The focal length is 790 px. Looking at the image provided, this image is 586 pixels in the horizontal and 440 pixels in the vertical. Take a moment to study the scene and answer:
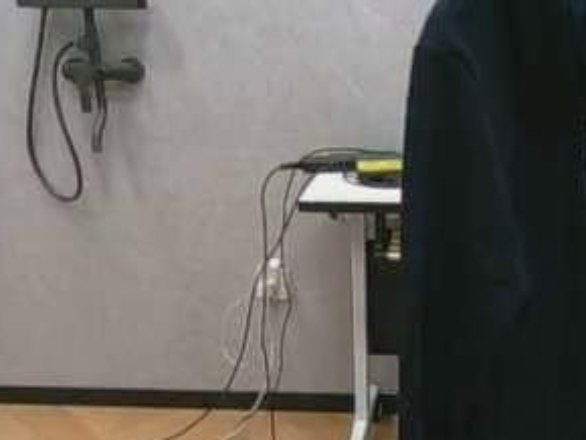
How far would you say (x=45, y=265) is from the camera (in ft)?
7.510

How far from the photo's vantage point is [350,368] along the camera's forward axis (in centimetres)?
219.6

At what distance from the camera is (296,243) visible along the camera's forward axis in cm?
214.0

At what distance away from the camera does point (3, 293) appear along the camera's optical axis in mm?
2333

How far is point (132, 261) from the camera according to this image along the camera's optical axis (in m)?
2.242

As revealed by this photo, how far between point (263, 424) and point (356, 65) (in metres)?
1.000

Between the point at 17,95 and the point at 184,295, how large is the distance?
0.651 meters

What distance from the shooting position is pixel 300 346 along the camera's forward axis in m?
2.214

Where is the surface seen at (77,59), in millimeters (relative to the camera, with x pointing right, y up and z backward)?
(-507, 378, -2073)

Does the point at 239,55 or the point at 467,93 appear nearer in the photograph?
the point at 467,93

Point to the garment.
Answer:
(500, 221)

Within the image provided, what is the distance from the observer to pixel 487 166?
2.147 feet

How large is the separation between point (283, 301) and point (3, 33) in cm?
95.6

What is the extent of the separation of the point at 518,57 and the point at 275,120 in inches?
55.27

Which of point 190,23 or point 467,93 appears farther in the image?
point 190,23

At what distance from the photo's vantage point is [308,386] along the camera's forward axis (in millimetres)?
2241

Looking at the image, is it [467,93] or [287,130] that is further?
[287,130]

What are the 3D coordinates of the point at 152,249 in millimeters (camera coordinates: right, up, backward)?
(-370, -85, -2223)
